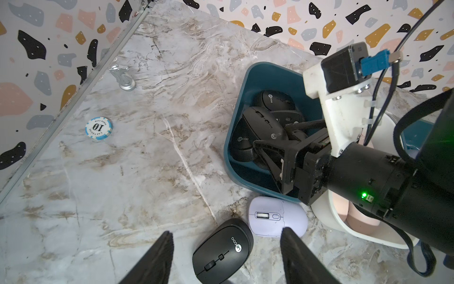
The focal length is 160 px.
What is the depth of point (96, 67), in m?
0.385
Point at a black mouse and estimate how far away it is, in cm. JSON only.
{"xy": [223, 252], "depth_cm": 22.8}
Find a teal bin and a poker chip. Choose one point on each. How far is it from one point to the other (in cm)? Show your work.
Teal bin: pixel (267, 76), depth ≈ 33.9 cm
Poker chip: pixel (98, 127), depth ≈ 28.2 cm
Difference in the image plane ≈ 33.3 cm
Depth difference = 33.9 − 28.2 = 5.7 cm
Straight-line distance = √(difference in the image plane² + depth difference²) = √(33.3² + 5.7²) = 33.8 cm
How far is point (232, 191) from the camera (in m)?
0.288
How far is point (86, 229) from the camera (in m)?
0.234
